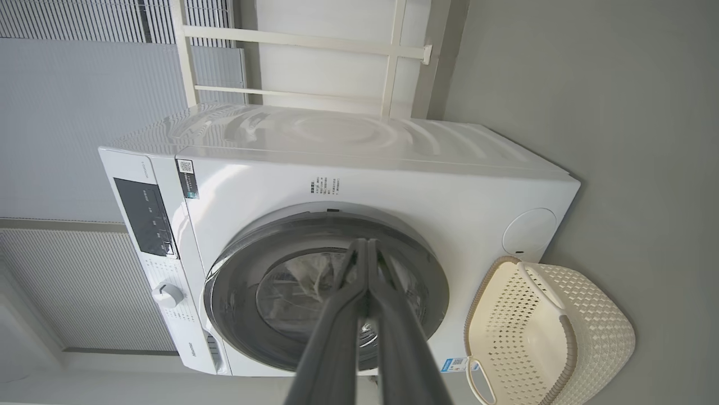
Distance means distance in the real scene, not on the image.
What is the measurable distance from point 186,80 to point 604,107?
3.964 feet

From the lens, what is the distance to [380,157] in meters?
0.47

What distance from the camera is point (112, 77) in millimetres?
1022

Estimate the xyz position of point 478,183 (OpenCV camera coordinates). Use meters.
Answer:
(0.192, -0.031, 0.447)

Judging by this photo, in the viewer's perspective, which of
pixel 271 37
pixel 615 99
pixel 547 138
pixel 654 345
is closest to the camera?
pixel 654 345

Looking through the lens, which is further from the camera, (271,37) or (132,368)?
(132,368)

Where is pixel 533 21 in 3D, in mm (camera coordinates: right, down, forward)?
(403, -421, 625)

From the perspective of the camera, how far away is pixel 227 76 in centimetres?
106.3

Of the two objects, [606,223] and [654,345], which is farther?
[606,223]

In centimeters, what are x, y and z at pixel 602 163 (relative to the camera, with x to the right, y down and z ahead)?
(40.4, -6.4, 44.9)

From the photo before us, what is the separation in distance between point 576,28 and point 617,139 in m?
0.24

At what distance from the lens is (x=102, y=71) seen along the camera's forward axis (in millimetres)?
1009

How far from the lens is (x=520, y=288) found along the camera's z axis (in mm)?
546

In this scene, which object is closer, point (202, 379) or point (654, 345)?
point (654, 345)

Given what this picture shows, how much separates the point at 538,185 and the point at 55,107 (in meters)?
1.68

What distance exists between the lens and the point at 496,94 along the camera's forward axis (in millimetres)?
752

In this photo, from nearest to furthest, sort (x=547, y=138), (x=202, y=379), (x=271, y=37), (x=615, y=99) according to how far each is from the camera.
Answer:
(x=615, y=99), (x=547, y=138), (x=271, y=37), (x=202, y=379)

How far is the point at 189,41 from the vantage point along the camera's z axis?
0.95 meters

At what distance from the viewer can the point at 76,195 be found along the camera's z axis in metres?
1.23

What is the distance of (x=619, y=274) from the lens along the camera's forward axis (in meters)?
0.41

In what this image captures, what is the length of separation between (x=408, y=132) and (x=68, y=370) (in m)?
2.53

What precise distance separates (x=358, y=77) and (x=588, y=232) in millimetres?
924

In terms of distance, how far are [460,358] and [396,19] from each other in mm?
1105
